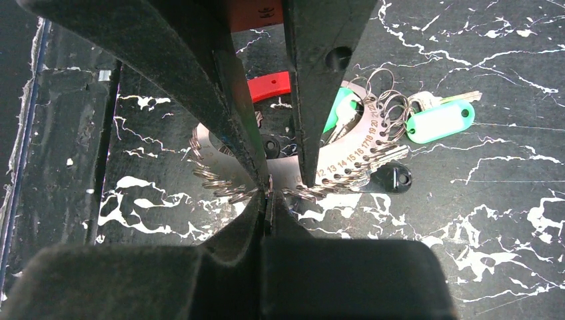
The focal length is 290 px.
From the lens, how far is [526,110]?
0.664 feet

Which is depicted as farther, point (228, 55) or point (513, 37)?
point (513, 37)

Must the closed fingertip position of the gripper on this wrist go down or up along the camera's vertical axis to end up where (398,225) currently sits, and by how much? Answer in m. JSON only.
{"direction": "down", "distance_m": 0.026}

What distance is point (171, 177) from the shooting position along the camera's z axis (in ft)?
0.712

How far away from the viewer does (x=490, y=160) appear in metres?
0.201

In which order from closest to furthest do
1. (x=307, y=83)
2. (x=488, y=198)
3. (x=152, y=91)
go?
(x=307, y=83)
(x=488, y=198)
(x=152, y=91)

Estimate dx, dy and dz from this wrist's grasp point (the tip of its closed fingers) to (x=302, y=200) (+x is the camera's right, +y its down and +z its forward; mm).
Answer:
(22, 9, 58)

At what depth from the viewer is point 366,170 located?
0.562 ft

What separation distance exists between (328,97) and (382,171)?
0.128 meters

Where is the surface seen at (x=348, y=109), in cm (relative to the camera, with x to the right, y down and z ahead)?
(4.5, -3.7, 19.7)

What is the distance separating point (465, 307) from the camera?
7.56 inches

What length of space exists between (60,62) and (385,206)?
282 mm

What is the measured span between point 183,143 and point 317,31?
0.174 metres

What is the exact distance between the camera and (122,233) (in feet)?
0.707

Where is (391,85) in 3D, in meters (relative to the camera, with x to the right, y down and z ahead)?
(0.080, -0.057, 0.211)

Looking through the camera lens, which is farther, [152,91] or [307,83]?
[152,91]

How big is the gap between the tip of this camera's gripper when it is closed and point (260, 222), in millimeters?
50

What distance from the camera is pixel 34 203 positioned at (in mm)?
226

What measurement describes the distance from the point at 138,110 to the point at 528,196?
11.43 inches

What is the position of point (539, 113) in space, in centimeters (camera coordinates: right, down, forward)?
(18.1, -3.5, 20.1)

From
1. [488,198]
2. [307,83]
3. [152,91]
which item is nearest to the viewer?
[307,83]

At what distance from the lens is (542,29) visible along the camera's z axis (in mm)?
207

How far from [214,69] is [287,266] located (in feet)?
0.229

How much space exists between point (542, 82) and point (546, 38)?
0.033 m

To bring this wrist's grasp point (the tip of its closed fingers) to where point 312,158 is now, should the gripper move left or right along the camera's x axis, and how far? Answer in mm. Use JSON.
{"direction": "right", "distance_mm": 20}

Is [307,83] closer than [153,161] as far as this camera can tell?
Yes

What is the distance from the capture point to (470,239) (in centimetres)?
19.6
